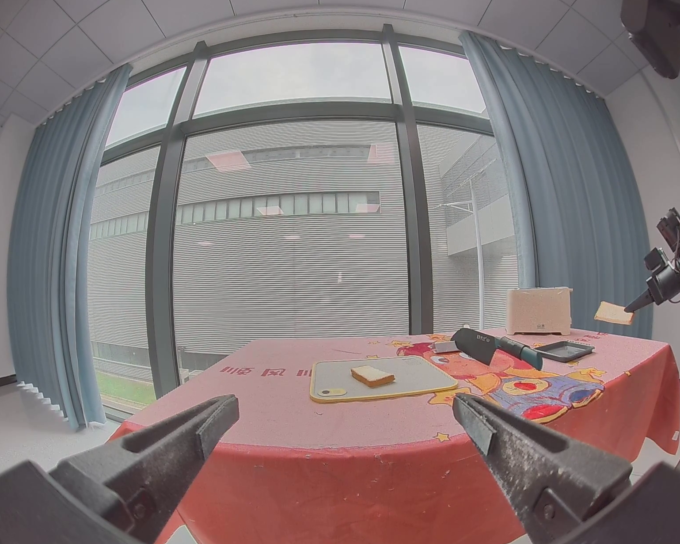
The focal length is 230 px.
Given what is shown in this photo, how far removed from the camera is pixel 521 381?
1.029ft

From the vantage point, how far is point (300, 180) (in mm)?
1258

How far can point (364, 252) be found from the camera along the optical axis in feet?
4.06

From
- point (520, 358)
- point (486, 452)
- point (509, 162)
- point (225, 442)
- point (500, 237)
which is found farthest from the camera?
point (500, 237)

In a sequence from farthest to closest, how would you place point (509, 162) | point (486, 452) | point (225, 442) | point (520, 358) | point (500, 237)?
point (500, 237) > point (509, 162) > point (520, 358) > point (225, 442) > point (486, 452)

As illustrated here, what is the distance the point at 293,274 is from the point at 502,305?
1234mm

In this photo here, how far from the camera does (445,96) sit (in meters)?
1.30

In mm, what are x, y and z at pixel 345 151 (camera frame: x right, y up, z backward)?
(32, 713, -1277)

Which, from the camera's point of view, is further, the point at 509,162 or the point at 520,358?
the point at 509,162

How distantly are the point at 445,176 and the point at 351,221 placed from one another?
0.64 m

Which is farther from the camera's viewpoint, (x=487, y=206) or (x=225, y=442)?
(x=487, y=206)

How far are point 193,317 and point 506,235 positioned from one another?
194.8cm

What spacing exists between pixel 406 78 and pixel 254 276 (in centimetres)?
151.9

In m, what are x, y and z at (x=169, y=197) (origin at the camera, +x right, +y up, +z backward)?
(-1.023, 0.467, -1.164)

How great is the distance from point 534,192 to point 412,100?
37.26 inches

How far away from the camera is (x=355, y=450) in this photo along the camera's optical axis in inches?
7.83

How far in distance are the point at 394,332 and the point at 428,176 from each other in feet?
3.01

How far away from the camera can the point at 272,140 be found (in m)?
1.27

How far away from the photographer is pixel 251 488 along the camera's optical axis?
7.07 inches

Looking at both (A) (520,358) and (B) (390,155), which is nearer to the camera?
(A) (520,358)

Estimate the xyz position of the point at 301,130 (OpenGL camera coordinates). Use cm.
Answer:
(-23.1, 87.2, -127.9)

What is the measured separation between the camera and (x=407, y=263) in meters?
1.23

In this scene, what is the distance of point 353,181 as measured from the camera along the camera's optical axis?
1265 millimetres
